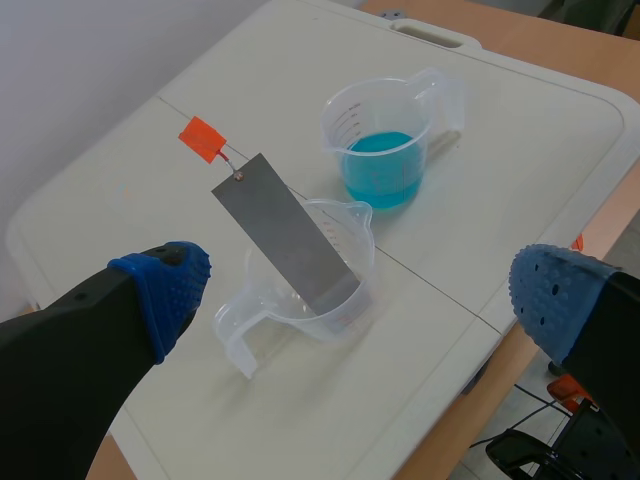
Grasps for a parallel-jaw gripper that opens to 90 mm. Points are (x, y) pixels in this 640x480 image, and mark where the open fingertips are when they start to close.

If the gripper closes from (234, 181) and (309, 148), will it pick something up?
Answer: No

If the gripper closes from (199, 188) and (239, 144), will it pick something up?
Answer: Yes

